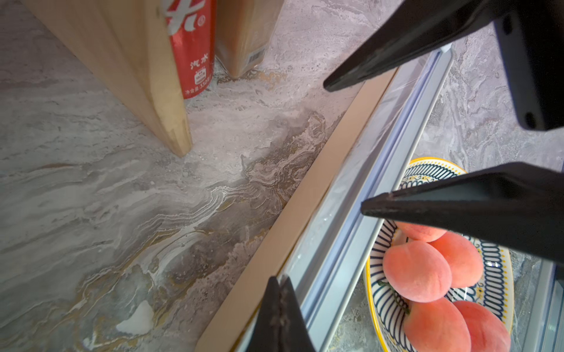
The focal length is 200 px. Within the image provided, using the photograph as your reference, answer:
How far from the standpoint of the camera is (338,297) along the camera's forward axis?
0.388 feet

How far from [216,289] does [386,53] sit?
6.93 inches

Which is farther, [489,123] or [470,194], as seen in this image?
[489,123]

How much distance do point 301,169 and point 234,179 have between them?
2.60 inches

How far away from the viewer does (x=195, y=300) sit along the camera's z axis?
14.9cm

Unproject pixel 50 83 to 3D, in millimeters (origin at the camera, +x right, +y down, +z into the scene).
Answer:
(-163, -60, 140)

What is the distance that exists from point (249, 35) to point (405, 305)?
10.67 inches

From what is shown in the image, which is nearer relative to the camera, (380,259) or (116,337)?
(116,337)

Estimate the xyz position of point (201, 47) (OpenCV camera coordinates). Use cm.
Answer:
(-4.9, -7.3, 12.2)

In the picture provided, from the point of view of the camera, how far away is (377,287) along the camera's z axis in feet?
0.626

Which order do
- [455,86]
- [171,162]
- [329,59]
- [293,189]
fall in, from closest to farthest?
[171,162]
[293,189]
[329,59]
[455,86]

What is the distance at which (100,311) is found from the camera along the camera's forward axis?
13.0 cm

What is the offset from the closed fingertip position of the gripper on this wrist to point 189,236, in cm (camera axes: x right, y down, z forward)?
(-7.1, -0.4, 5.9)

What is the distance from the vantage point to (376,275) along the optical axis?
19.3 cm

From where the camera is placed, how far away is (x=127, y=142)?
0.493ft

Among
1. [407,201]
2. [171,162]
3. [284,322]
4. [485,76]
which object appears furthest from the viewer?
[485,76]

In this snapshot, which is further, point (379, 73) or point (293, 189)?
point (293, 189)

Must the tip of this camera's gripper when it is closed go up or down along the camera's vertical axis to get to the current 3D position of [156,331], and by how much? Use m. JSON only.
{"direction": "down", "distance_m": 0.053}

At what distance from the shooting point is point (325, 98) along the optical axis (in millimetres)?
220

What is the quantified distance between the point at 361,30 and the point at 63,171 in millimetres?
331

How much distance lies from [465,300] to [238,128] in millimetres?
284

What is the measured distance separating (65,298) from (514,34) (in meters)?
0.269

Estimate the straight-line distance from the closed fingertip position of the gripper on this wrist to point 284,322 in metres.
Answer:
0.029

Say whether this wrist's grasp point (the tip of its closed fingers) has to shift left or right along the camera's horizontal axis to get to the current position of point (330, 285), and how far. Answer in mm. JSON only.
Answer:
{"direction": "right", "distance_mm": 30}

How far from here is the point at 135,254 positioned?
141 mm

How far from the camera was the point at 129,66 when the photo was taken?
6.1cm

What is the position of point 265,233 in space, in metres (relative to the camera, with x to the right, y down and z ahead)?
(-0.012, 0.050, 0.174)
